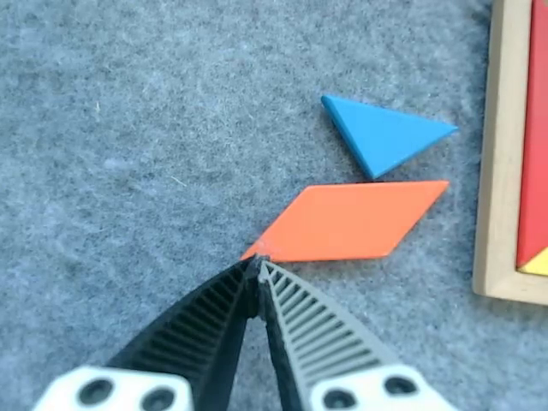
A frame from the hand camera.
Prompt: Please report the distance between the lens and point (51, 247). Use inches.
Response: 5.3 inches.

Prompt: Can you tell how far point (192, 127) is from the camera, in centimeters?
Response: 14.0 centimeters.

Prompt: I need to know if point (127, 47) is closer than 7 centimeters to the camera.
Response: Nope.

